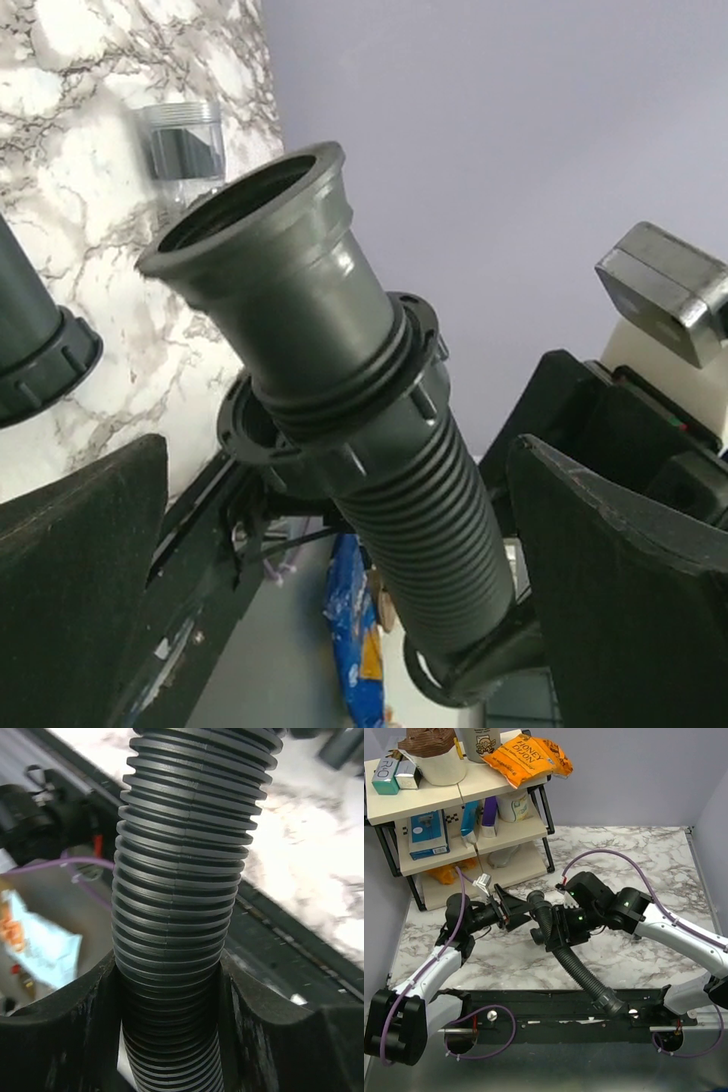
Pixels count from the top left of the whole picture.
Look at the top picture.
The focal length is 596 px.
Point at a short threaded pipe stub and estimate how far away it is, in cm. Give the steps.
Pixel: (186, 143)
Edge pixels: (144, 157), (223, 148)
Apparent size = sqrt((223 - 144)^2 + (157 - 148)^2) = 80 px
Actual size: about 6.0 cm
Depth = focal length * actual size / apparent size = 596 * 6.0 / 80 = 44.7 cm
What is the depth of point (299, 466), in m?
0.161
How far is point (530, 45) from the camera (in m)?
0.697
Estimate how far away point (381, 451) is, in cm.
15.5
